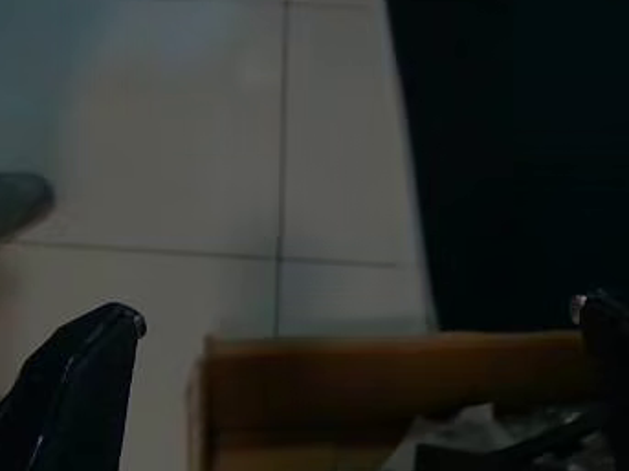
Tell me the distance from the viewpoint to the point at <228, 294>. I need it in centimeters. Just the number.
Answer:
94.1
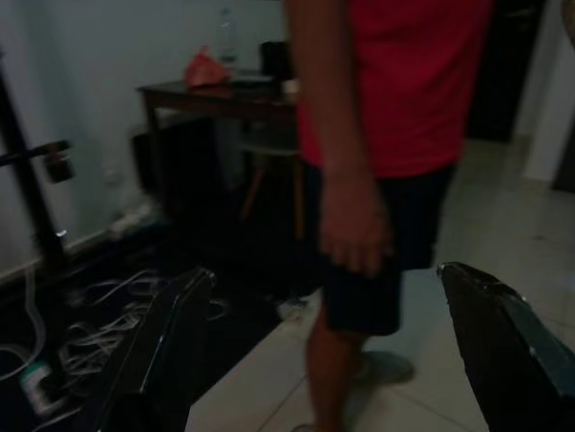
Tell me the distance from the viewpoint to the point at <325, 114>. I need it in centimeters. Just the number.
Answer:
45.9
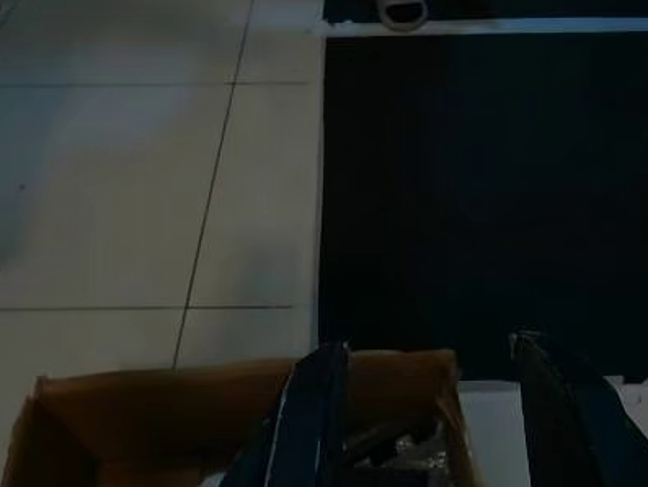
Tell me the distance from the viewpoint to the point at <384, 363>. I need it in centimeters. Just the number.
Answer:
70.9
